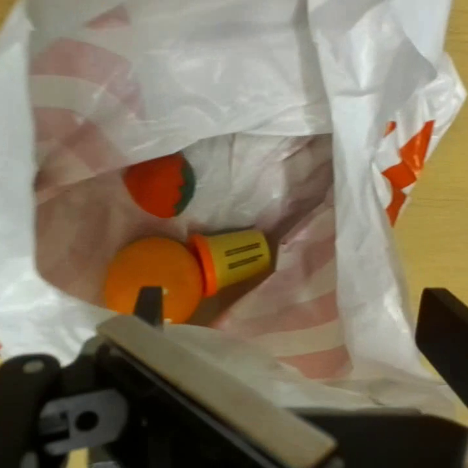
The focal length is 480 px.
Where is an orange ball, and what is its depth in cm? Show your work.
Location: (155, 262)
Opposite edges: (107, 269), (202, 286)
Span in pixels = √((202 − 107)² + (286 − 269)²) = 97 px
Physical span ≈ 7.5 cm
Depth = focal length × physical span ÷ span in pixels = 480 × 7.5 ÷ 97 = 37.1 cm
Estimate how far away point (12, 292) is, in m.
0.21
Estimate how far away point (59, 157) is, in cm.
31.3
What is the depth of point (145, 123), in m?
0.31
